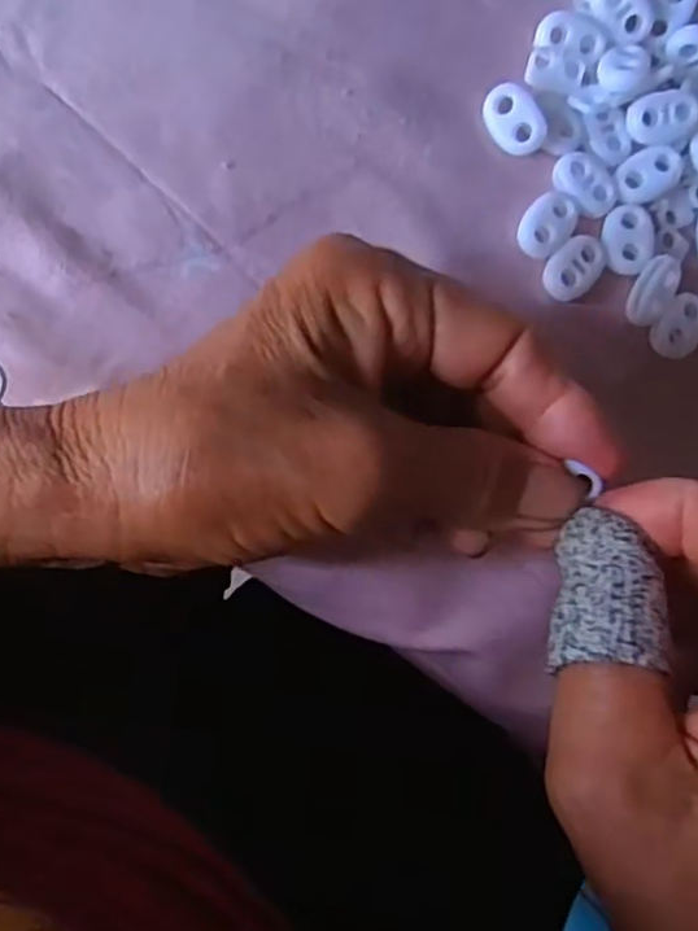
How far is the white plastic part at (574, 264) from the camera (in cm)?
27.0
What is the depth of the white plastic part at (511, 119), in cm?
26.8
